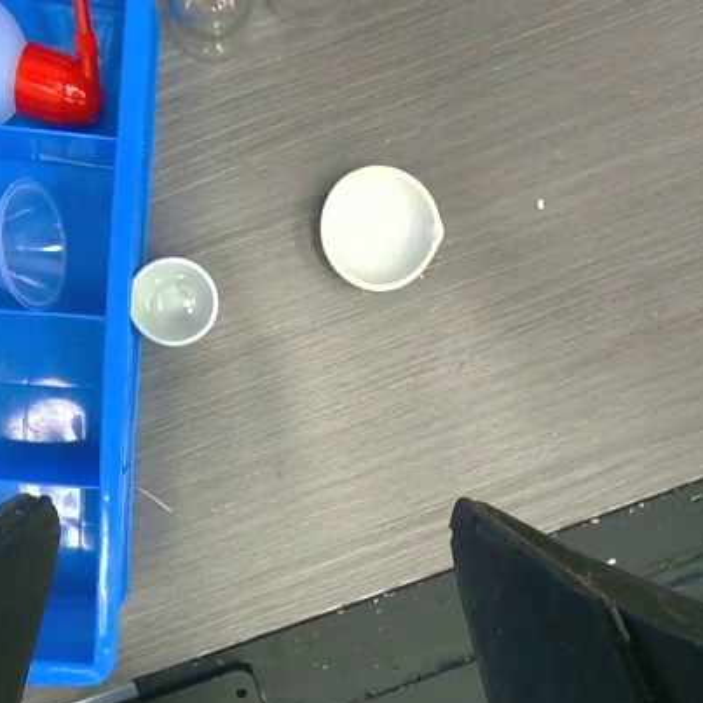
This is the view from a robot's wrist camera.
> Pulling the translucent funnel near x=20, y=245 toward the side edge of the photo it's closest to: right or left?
Left.
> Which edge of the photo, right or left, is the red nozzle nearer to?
Left.
